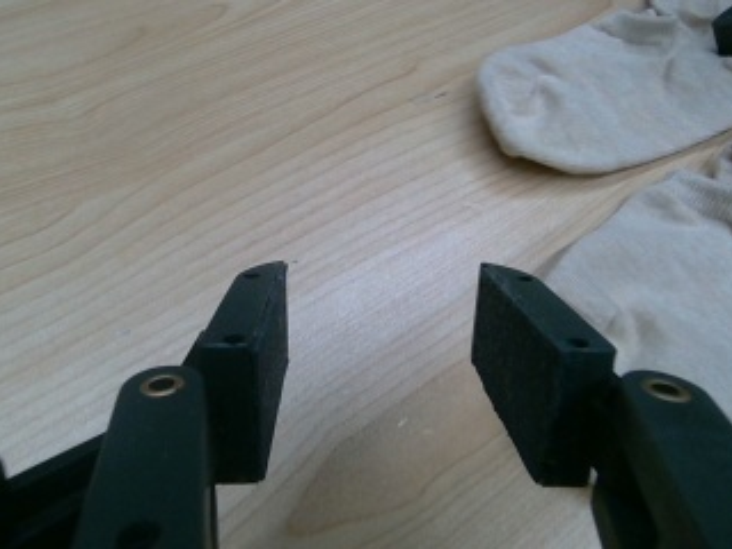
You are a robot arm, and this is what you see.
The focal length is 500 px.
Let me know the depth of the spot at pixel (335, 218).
It's 0.179 m away.
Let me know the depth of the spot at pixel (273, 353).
It's 0.087 m away.
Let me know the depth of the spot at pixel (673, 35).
It's 0.259 m away.
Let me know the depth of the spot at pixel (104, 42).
It's 0.226 m away.
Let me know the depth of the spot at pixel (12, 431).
It's 0.130 m away.
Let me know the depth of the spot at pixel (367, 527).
It's 0.125 m away.
